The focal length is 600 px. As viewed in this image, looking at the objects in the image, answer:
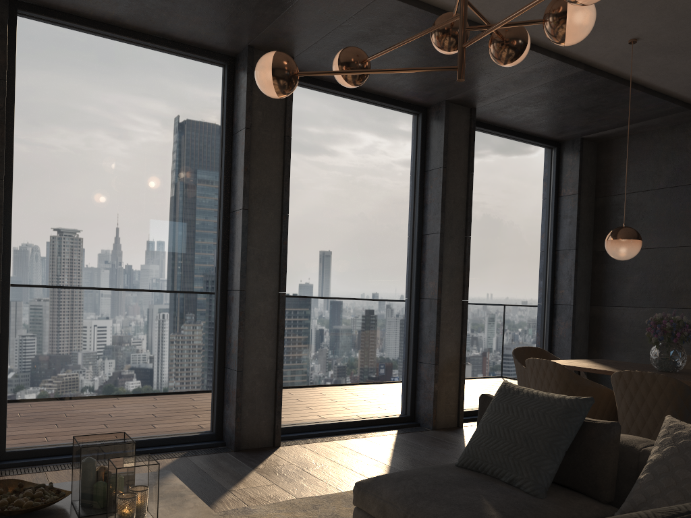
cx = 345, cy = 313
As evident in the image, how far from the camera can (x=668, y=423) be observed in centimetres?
236

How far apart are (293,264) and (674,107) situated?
3.72 meters

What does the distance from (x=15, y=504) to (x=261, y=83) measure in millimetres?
1893

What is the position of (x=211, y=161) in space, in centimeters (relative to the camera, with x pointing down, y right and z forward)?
(-117, -103, 457)

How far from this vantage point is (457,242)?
18.3ft

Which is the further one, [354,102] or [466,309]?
[466,309]

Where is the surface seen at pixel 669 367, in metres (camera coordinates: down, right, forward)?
(0.35, 2.08, 3.83)

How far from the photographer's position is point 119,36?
4.16 meters

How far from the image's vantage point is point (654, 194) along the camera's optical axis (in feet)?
19.8

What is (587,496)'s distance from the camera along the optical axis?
8.40 ft

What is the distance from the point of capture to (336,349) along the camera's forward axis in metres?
5.22

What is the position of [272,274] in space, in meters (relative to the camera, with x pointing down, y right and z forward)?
(-0.30, -0.56, 4.58)

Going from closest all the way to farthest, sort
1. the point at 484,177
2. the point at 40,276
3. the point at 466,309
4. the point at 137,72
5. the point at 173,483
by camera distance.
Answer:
the point at 173,483, the point at 40,276, the point at 137,72, the point at 466,309, the point at 484,177

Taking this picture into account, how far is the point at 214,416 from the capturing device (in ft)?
15.2

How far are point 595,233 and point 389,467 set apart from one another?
3.98 m

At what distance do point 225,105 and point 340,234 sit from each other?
1.41 metres

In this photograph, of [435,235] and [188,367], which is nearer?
[188,367]

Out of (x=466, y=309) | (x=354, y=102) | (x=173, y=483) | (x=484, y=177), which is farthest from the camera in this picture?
(x=484, y=177)

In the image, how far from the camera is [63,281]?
13.3 feet

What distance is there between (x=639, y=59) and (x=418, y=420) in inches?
137

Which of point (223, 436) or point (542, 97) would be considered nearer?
point (223, 436)

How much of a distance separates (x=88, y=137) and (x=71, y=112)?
183mm

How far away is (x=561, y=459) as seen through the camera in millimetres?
2502
